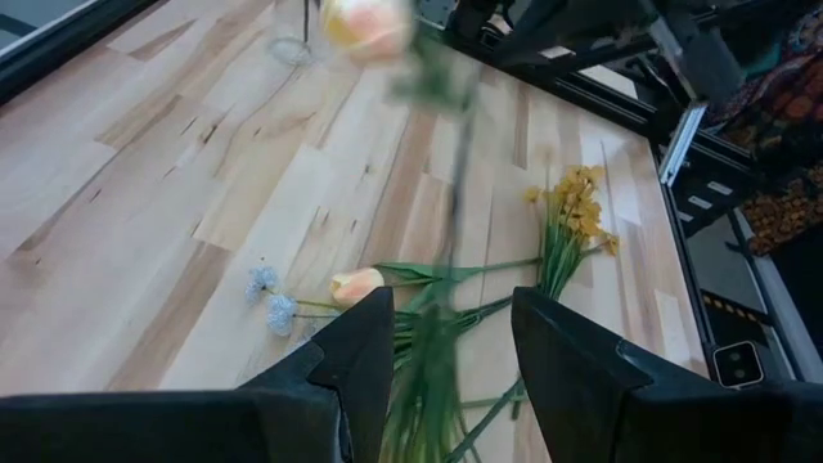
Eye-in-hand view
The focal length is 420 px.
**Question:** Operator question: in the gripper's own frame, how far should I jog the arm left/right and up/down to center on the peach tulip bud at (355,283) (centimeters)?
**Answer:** 5.9 cm to the left and 9.6 cm down

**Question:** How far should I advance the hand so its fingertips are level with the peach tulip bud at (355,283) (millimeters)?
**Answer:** 207 mm

